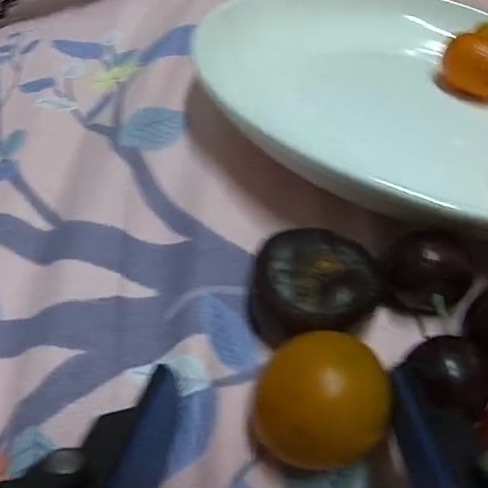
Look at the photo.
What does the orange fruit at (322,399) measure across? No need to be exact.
Just about 3 centimetres.

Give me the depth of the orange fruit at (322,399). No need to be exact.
It's roughly 10 centimetres from the lens.

